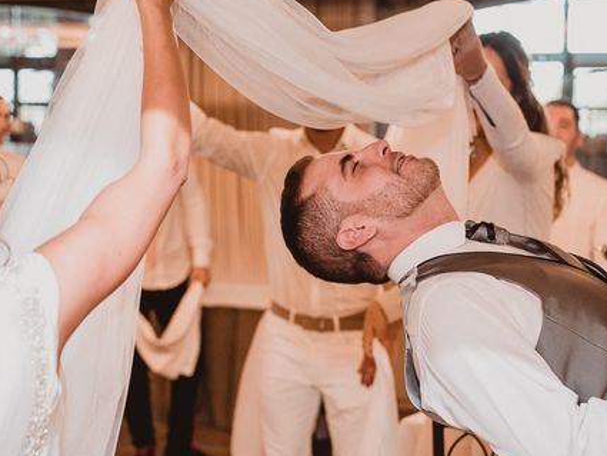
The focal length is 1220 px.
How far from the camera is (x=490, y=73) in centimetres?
312

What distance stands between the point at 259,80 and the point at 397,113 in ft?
1.34

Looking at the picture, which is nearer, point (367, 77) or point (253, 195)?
point (367, 77)

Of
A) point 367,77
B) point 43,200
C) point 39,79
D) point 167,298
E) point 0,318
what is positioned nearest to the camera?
point 0,318

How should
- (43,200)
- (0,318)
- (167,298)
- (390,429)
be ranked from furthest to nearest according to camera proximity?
1. (167,298)
2. (390,429)
3. (43,200)
4. (0,318)

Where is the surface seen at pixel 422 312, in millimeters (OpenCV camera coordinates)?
(205, 146, 2108)

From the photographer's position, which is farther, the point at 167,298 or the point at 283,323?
the point at 167,298

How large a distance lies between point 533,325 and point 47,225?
2.75ft

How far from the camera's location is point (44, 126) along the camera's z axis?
6.90 ft

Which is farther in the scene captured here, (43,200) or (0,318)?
(43,200)

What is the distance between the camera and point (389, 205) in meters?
2.41

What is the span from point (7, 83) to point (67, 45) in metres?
0.52

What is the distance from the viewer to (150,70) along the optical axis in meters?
1.84

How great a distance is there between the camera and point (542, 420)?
1.89 metres

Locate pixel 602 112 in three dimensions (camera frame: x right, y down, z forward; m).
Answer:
(1.66, -0.64, 6.83)

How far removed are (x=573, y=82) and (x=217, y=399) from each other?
274cm

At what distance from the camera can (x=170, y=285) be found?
19.9 feet

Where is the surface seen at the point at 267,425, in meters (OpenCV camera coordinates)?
(-0.13, 0.70, 4.30)

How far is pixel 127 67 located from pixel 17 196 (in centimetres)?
30

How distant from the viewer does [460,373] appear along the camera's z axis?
1.96 metres

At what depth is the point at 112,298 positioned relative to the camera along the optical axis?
2.15m

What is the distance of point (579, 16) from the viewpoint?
6.69 metres

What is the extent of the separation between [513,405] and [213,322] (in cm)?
535
